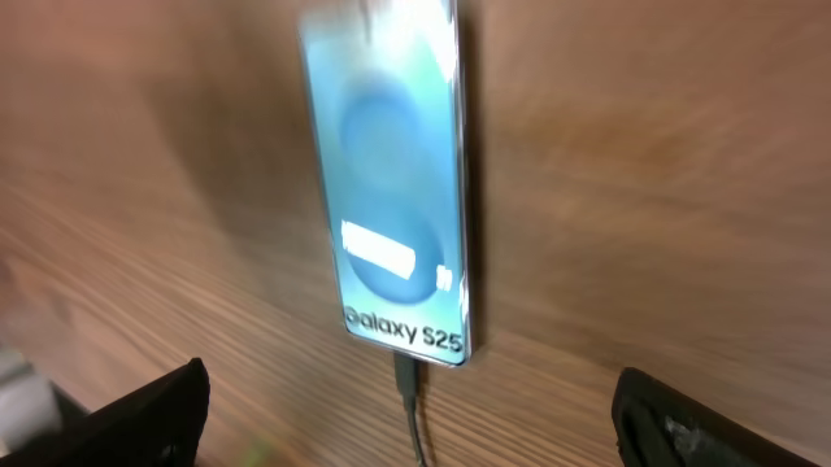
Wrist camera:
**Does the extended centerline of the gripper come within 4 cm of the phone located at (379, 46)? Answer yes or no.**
No

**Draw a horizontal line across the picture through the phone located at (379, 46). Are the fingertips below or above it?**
Below

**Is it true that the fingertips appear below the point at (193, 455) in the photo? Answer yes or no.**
No

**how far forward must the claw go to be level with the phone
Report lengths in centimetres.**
9.4 cm

